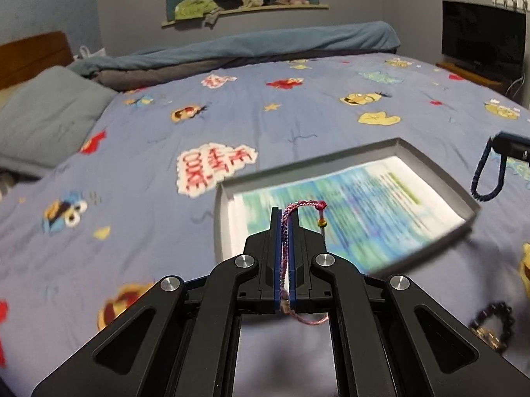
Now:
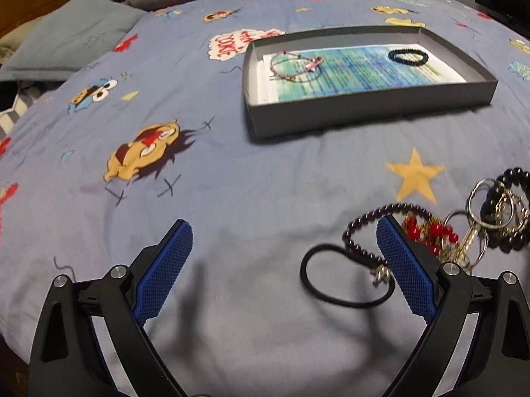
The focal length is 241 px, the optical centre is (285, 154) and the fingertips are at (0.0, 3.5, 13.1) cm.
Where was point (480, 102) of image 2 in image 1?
[461, 233]
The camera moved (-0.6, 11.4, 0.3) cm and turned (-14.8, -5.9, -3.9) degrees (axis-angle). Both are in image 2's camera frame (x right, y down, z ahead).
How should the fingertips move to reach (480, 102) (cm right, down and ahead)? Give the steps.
Same point in image 1: (461, 233)
Lens distortion: too large to triangulate
Estimated depth ~ 20.9 cm
Right of the camera ~ 23.1 cm
Down from the camera ~ -6.2 cm
From the fingertips = (right, down, depth) - fingertips = (23.1, -6.2, 20.9) - (0.0, 3.5, 13.1) = (23.1, -9.7, 7.8) cm
Between the fingers? no
